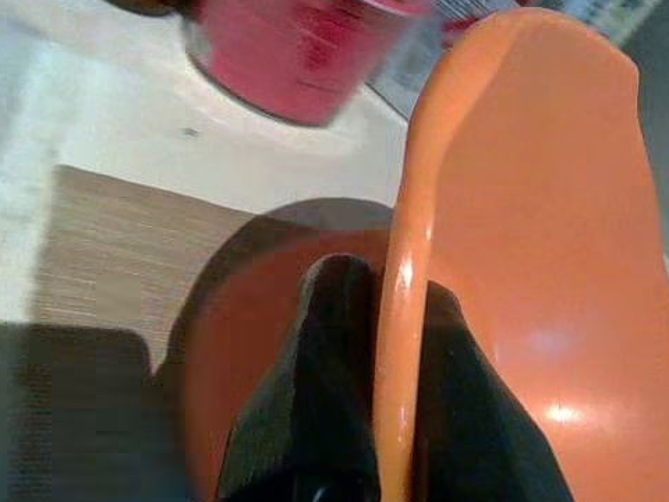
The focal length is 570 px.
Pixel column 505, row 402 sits 6.5 cm from the camera.
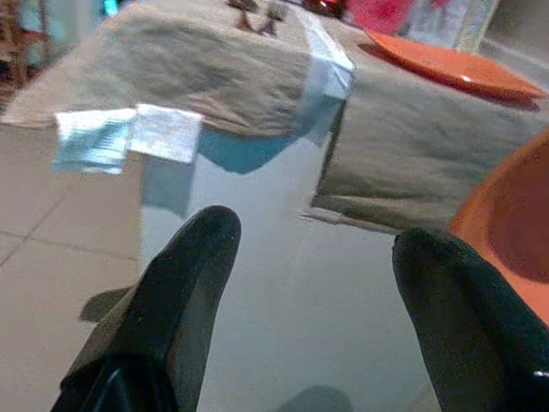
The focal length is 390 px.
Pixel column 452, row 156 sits 43.8 cm from the camera.
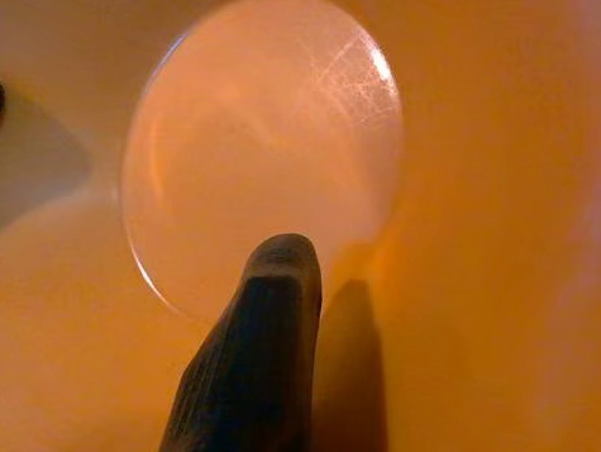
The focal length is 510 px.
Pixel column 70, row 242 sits 16.4 cm from the camera.
